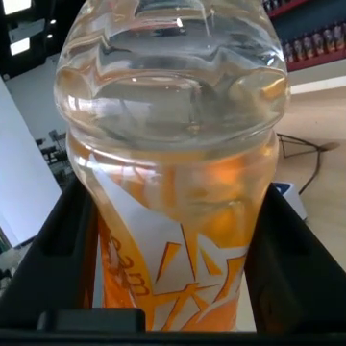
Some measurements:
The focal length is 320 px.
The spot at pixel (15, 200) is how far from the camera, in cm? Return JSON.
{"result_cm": 307}
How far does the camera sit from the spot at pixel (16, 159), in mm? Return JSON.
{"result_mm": 3035}
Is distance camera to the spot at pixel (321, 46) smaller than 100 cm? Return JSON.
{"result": false}
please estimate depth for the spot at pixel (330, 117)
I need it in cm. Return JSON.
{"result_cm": 80}
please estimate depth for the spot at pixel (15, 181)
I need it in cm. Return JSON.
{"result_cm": 304}
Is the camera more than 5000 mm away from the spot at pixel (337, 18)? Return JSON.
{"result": false}
